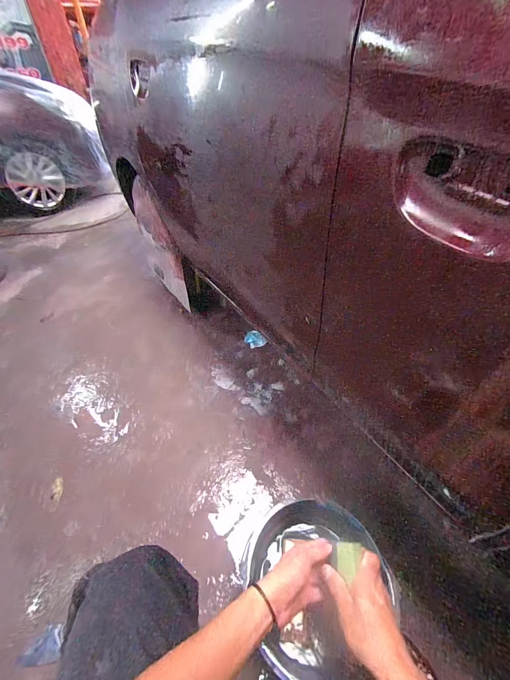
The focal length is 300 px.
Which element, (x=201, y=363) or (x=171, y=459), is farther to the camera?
(x=201, y=363)

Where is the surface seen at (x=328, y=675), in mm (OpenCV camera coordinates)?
(138, 629, 554)

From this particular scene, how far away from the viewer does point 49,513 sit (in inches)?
30.00

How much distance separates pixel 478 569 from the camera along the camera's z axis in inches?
24.30

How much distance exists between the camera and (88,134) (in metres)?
2.023

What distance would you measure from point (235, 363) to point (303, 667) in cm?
84.8

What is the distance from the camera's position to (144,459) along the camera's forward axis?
2.919 ft

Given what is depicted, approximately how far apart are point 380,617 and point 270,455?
1.747 ft

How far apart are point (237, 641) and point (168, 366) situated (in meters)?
0.924

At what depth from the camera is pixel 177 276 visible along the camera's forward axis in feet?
4.154

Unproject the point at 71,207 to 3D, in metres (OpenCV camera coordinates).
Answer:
(-1.360, -0.978, 2.186)

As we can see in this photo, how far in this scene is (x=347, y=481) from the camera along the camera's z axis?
32.32 inches

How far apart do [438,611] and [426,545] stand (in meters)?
0.117

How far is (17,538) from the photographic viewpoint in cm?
73.7

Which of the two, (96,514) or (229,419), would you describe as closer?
(96,514)

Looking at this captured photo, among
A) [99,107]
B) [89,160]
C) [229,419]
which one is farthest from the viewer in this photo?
[89,160]

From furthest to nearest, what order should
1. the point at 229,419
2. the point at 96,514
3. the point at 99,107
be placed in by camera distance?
the point at 99,107 → the point at 229,419 → the point at 96,514

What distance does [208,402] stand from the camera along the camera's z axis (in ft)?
3.481

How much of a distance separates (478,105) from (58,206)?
2531 mm

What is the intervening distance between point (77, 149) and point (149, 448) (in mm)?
2182

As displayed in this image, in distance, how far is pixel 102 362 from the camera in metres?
1.200

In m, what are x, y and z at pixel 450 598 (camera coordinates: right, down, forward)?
(0.414, 0.548, 0.627)

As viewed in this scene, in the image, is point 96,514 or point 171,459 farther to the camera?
point 171,459
